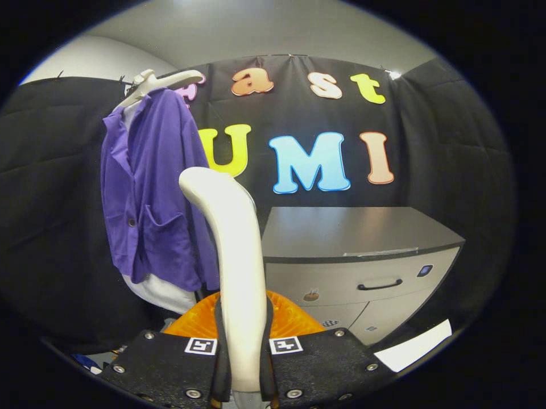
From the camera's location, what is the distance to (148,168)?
340mm

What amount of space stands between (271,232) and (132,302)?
41.31 inches

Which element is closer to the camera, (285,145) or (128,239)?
(128,239)

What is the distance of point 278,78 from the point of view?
773mm

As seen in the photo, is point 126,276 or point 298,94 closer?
point 126,276

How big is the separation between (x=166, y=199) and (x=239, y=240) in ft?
1.05

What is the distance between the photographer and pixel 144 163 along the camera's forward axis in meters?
0.34

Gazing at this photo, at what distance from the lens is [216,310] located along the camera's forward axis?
3.59 inches

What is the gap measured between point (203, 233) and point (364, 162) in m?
0.78

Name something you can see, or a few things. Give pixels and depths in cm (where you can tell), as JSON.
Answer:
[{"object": "drawer handle", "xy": [380, 288], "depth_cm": 30.0}, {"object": "purple jacket", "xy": [152, 187], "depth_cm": 35.1}, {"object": "grey cabinet", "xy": [356, 250], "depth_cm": 31.5}, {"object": "white hanger", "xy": [160, 82]}, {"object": "steamer", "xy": [197, 321], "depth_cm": 7.6}, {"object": "white sheet", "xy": [413, 346]}]

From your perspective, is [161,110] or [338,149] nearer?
[161,110]

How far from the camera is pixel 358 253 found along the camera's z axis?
0.992 feet

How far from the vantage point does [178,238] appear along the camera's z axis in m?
0.36

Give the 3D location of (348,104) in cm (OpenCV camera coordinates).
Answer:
(40.7, -57.7, 76.5)

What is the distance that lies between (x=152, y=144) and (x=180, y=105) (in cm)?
12.2

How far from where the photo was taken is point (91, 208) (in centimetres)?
61.7

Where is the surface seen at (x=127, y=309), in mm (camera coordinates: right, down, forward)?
(-823, 715, 668)

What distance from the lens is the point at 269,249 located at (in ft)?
1.10
